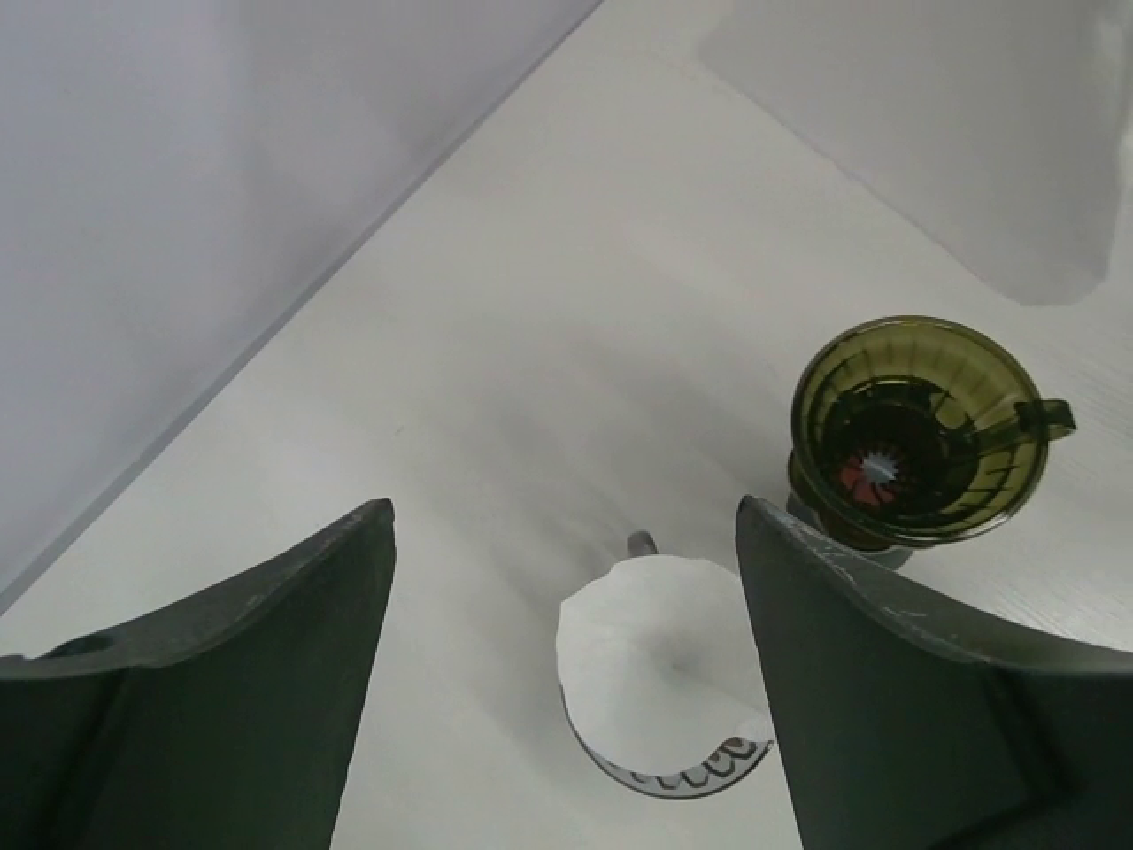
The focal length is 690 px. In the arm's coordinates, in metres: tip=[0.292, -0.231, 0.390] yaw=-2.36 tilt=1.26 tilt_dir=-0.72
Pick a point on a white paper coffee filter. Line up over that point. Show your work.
White paper coffee filter: at (659, 663)
Where the gripper would land: (674, 622)
Error right in the picture ≈ -0.012 m
Error up in the picture ≈ -0.019 m
Picture right, in the arm's axes = (cos(yaw), sin(yaw)) = (cos(-2.36), sin(-2.36)) = (-0.710, -0.704)
Picture up, in the arm's axes = (-sin(yaw), cos(yaw)) = (0.704, -0.710)
Move = error right × picture right + error up × picture up = -0.012 × (-0.710, -0.704) + (-0.019) × (0.704, -0.710) = (-0.005, 0.022) m
New position = tip + move = (0.292, -0.231) + (-0.005, 0.022) = (0.287, -0.209) m
Distance to move = √((-0.005)² + 0.022²) = 0.023 m
Lined up to begin with (within 0.02 m)? 0.023 ≥ 0.02, so no
